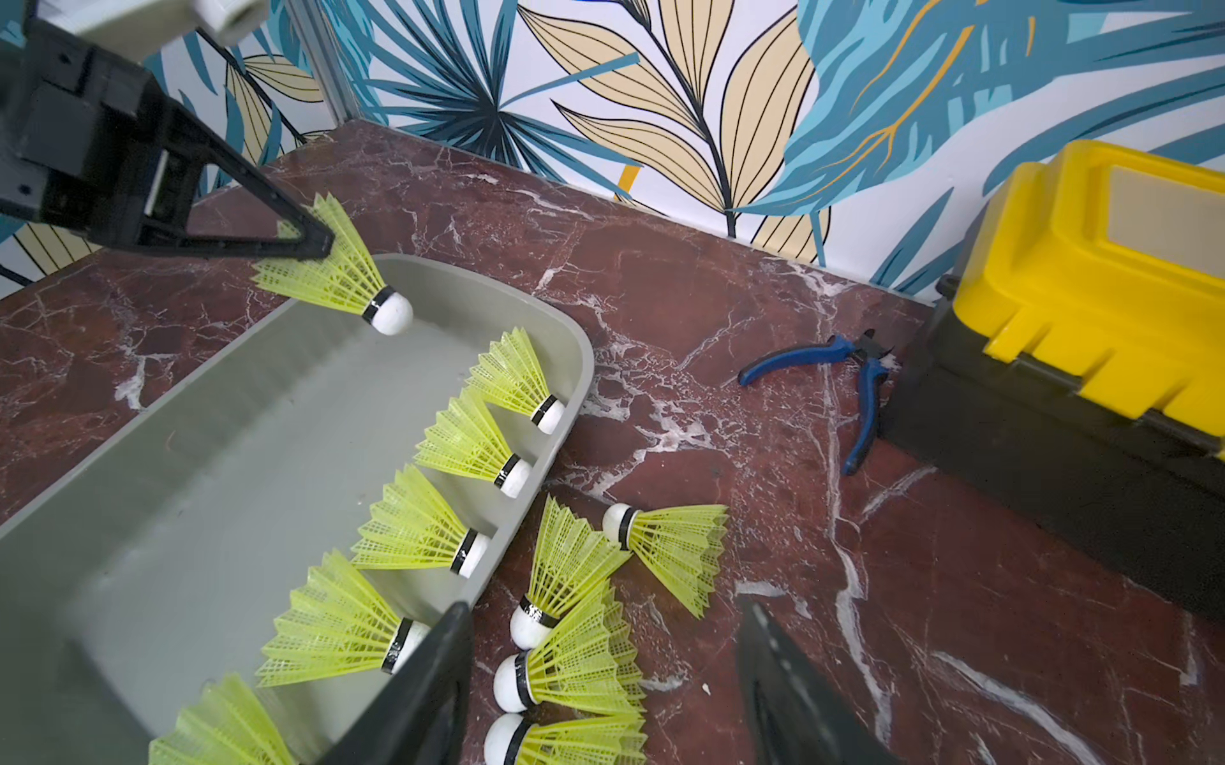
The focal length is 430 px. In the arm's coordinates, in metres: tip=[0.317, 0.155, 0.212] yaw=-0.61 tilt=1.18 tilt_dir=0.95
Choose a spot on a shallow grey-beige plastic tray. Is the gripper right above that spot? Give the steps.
Shallow grey-beige plastic tray: pixel (155, 559)
Going straight down, the gripper lands at: (592, 708)
Error right in the image ≈ -0.296 m
Error up in the image ≈ 0.076 m
Image right, in the arm's axes = (cos(yaw), sin(yaw)) = (cos(-0.61), sin(-0.61)) = (0.820, -0.573)
Image up, in the arm's axes = (-sin(yaw), cos(yaw)) = (0.573, 0.820)
Move = error right × image right + error up × image up = -0.296 × (0.820, -0.573) + 0.076 × (0.573, 0.820) = (-0.199, 0.232) m
Goal = tip + move = (0.317, 0.155) + (-0.199, 0.232) = (0.118, 0.387) m
Length of the move = √((-0.199)² + 0.232²) = 0.306 m
Lined up (within 0.02 m)? 0.306 ≥ 0.02, so no
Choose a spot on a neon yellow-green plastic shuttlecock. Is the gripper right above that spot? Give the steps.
Neon yellow-green plastic shuttlecock: pixel (223, 728)
Going straight down, the gripper lands at: (592, 708)
Error right in the image ≈ -0.175 m
Error up in the image ≈ -0.010 m
Image right, in the arm's axes = (cos(yaw), sin(yaw)) = (cos(-0.61), sin(-0.61)) = (0.820, -0.573)
Image up, in the arm's axes = (-sin(yaw), cos(yaw)) = (0.573, 0.820)
Move = error right × image right + error up × image up = -0.175 × (0.820, -0.573) + (-0.010) × (0.573, 0.820) = (-0.149, 0.092) m
Goal = tip + move = (0.317, 0.155) + (-0.149, 0.092) = (0.168, 0.247) m
Length of the move = √((-0.149)² + 0.092²) = 0.175 m
Lined up (within 0.02 m)? 0.175 ≥ 0.02, so no
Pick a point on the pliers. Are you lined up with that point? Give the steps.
Pliers: pixel (839, 349)
Going straight down, the gripper lands at: (592, 708)
Error right in the image ≈ 0.216 m
Error up in the image ≈ 0.249 m
Image right, in the arm's axes = (cos(yaw), sin(yaw)) = (cos(-0.61), sin(-0.61)) = (0.820, -0.573)
Image up, in the arm's axes = (-sin(yaw), cos(yaw)) = (0.573, 0.820)
Move = error right × image right + error up × image up = 0.216 × (0.820, -0.573) + 0.249 × (0.573, 0.820) = (0.320, 0.080) m
Goal = tip + move = (0.317, 0.155) + (0.320, 0.080) = (0.637, 0.235) m
Length of the move = √(0.320² + 0.080²) = 0.330 m
Lined up (within 0.02 m)? 0.330 ≥ 0.02, so no
